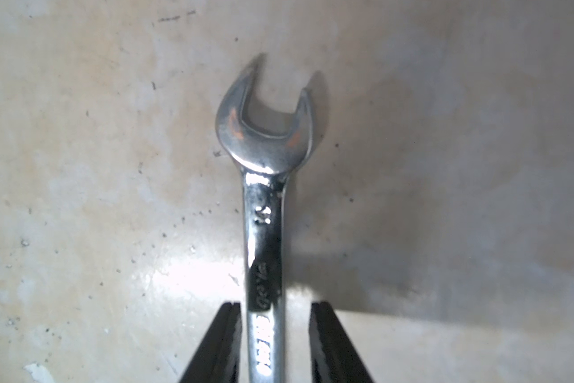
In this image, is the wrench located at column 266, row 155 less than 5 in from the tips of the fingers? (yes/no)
yes
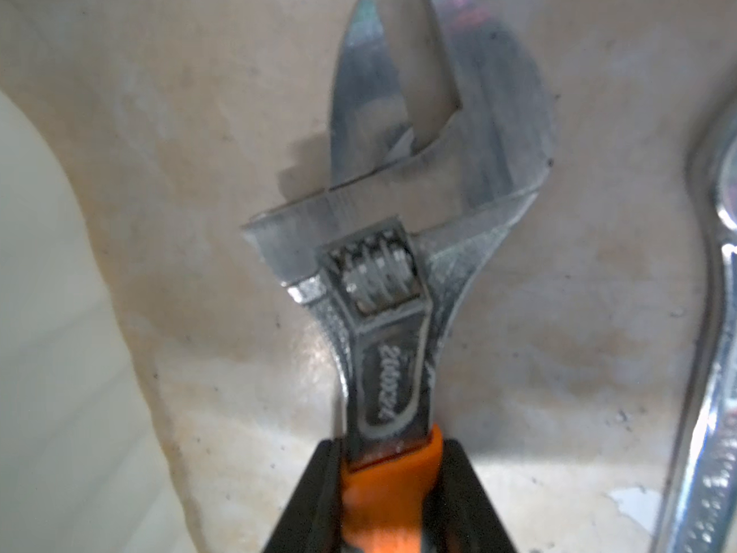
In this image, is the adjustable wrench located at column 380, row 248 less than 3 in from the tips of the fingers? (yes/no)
yes
